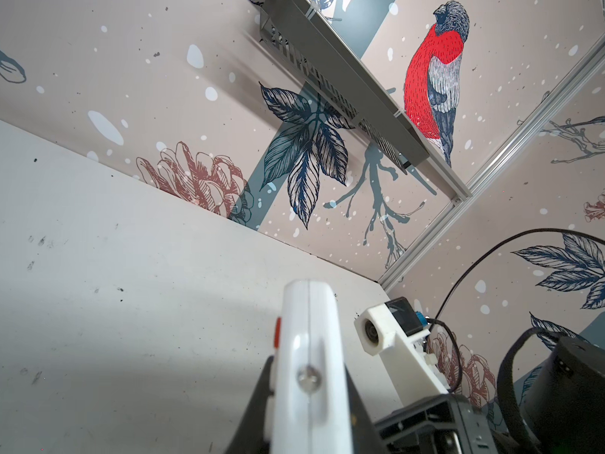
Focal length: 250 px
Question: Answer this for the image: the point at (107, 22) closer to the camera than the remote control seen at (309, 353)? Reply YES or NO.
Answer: NO

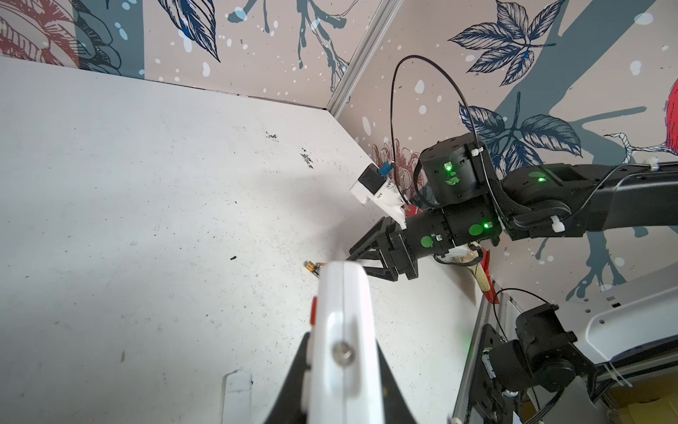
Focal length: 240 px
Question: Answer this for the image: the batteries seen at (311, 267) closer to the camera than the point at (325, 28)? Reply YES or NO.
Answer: YES

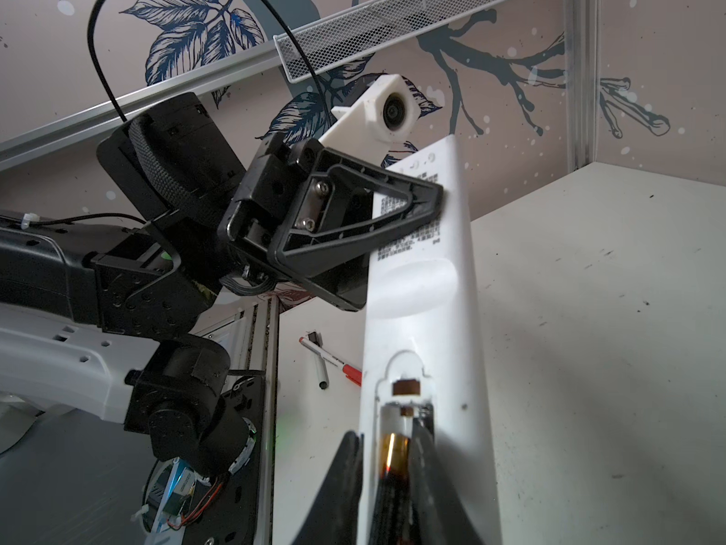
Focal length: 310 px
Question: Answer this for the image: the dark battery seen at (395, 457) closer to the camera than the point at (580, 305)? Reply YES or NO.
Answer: YES

